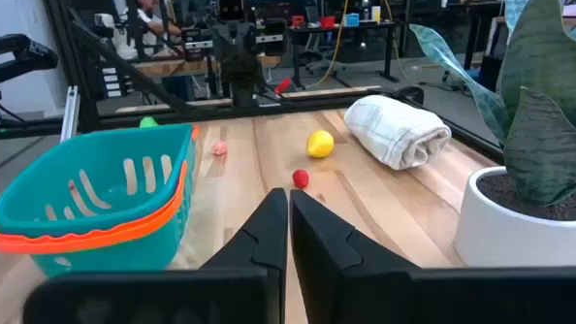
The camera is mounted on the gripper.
<question>which way from the white pot @ [504, 238] are the jaws in the image, right or left?</question>
<answer>left</answer>
<question>in the picture, is the white pot @ [504, 238] down or up relative to the small red strawberry @ [300, 175]?</question>
<answer>down</answer>
<question>Horizontally in the photo, is the path from the basket @ [102, 181] to the small red strawberry @ [300, 175] to the right or to the left?</question>
<answer>right</answer>
<question>Vertically in the image, from the white pot @ [504, 238] to the basket @ [102, 181]: up or down?</question>
<answer>up</answer>
<question>In camera depth, does carrying the small red strawberry @ [300, 175] to the white pot @ [504, 238] take it farther from the lens or closer to the lens?</question>
<answer>closer</answer>
